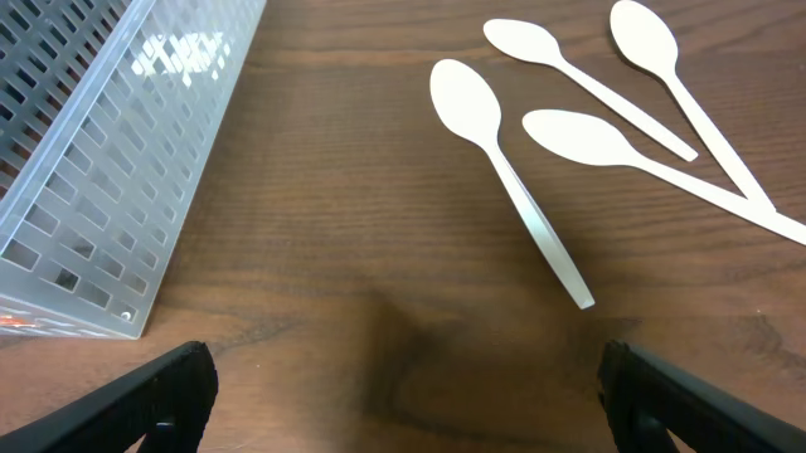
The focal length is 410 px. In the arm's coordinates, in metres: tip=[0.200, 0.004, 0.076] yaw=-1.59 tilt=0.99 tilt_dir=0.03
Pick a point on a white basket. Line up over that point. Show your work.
White basket: pixel (107, 136)
Where the gripper would land: (413, 420)
Gap right in the image ≈ -0.126 m
Gap up in the image ≈ 0.100 m
Image right, in the arm's axes = (cos(yaw), sin(yaw)) = (cos(-1.59), sin(-1.59)) = (-0.019, -1.000)
Image up, in the arm's axes = (-sin(yaw), cos(yaw)) = (1.000, -0.019)
Move = gap right * image right + gap up * image up = -0.126 * (-0.019, -1.000) + 0.100 * (1.000, -0.019) = (0.102, 0.124) m
Goal = tip + move = (0.200, 0.004) + (0.102, 0.124) = (0.302, 0.128) m
Length of the move = sqrt(0.102^2 + 0.124^2) = 0.161 m
Lined up before the move (within 0.02 m)? 0.161 >= 0.02, so no
